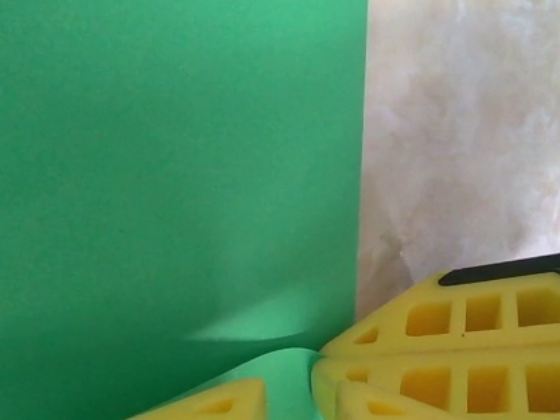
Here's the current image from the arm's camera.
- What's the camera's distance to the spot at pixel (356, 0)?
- about 11.8cm
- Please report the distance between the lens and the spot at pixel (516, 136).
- about 17.2cm
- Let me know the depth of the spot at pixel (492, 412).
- about 9.6cm
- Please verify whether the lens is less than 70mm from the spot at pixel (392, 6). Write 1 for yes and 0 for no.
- 0
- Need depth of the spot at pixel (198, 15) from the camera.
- about 9.5cm
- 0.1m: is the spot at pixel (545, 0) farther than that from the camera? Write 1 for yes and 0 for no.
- 1
